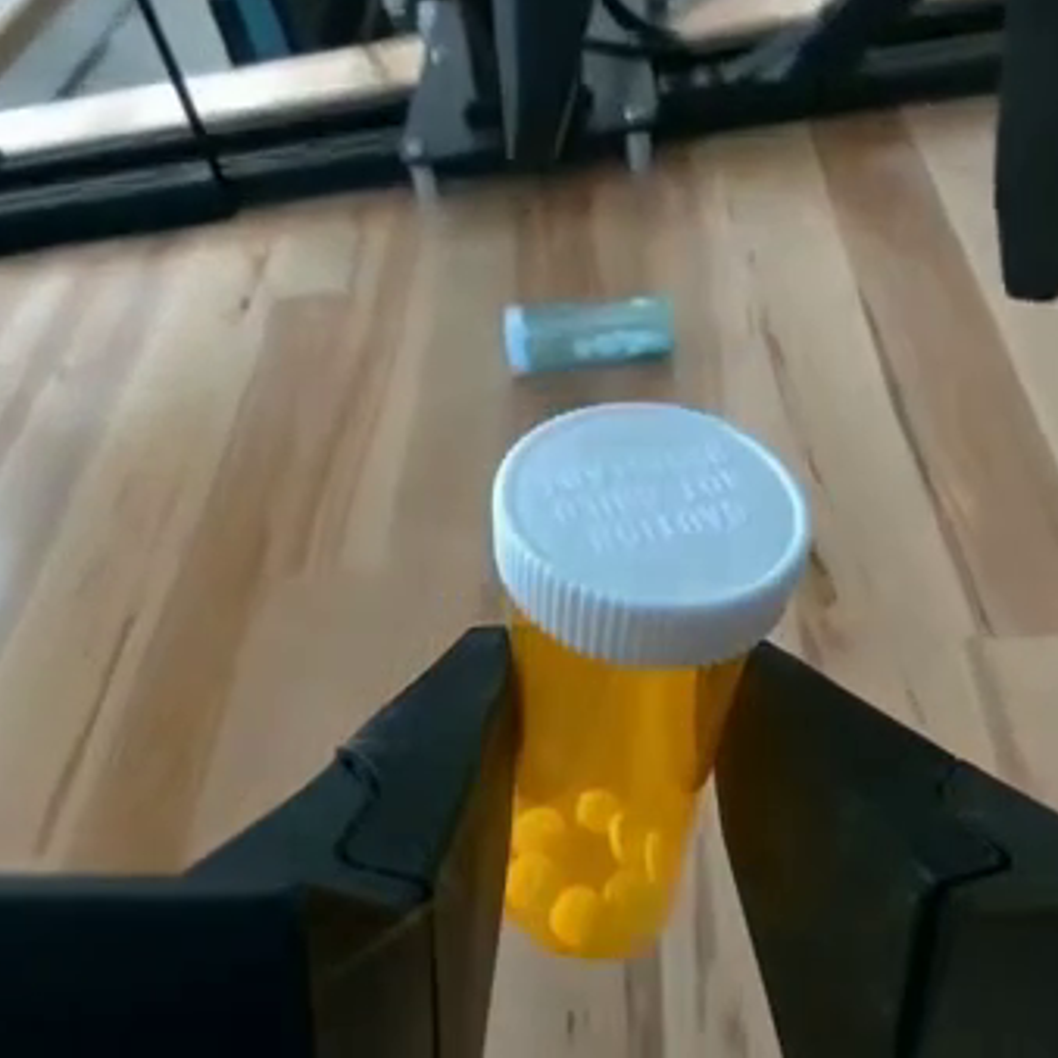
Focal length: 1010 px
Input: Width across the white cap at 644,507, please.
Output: About 0.026 m
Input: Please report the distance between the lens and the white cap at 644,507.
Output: About 0.086 m
